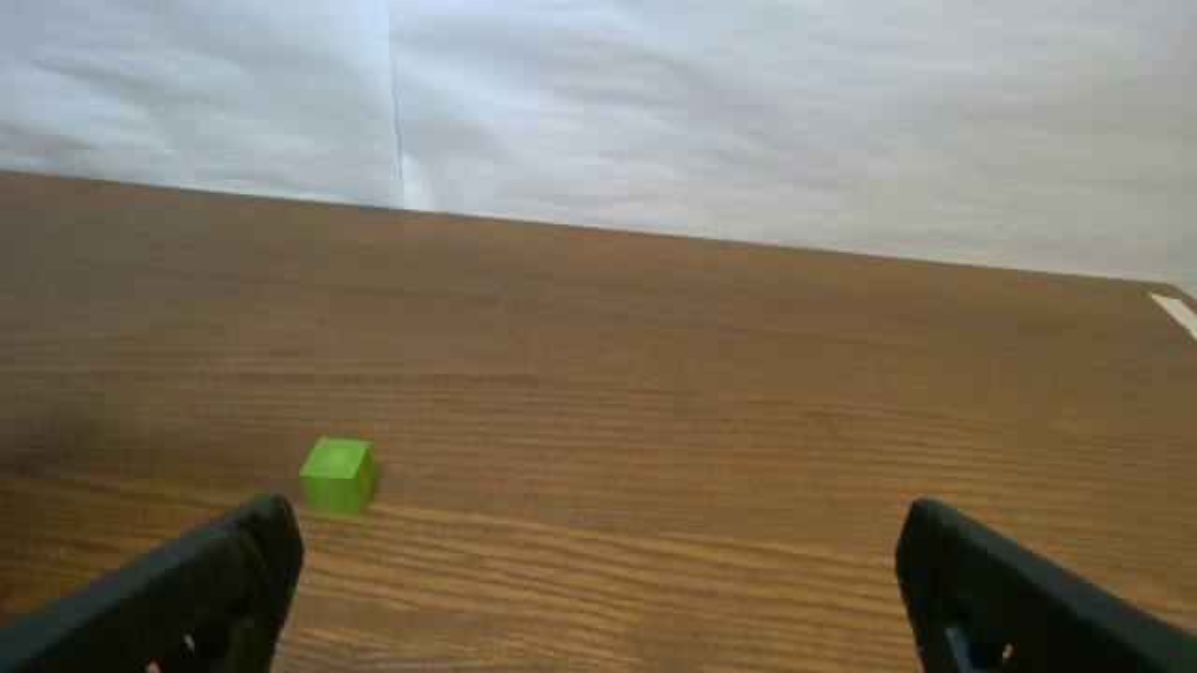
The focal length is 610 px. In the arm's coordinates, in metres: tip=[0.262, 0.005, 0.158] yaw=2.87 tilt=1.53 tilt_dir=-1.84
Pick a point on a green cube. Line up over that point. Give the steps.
Green cube: at (339, 475)
Spot straight below the gripper: below the picture
Gap right in the picture ≈ -0.118 m
Gap up in the picture ≈ 0.149 m
Picture right, in the arm's axes = (cos(yaw), sin(yaw)) = (cos(2.87), sin(2.87)) = (-0.963, 0.268)
Picture up, in the arm's axes = (-sin(yaw), cos(yaw)) = (-0.268, -0.963)
Move = gap right × picture right + gap up × picture up = -0.118 × (-0.963, 0.268) + 0.149 × (-0.268, -0.963) = (0.074, -0.175) m
Target = tip + move = (0.262, 0.005) + (0.074, -0.175) = (0.336, -0.170) m
Length of the move = √(0.074² + (-0.175)²) = 0.190 m
Lined up before moving (within 0.02 m)? 0.190 ≥ 0.02, so no
